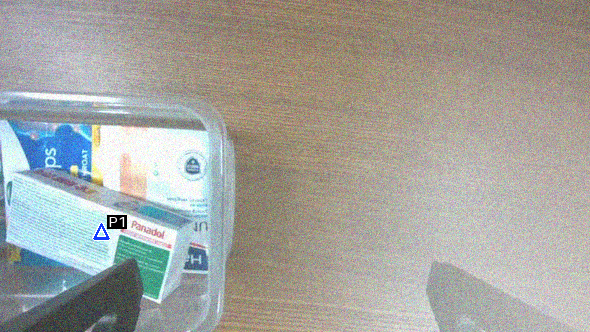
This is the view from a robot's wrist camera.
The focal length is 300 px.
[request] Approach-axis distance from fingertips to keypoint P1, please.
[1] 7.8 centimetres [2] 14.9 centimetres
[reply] 1
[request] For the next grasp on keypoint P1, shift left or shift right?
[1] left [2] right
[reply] 1
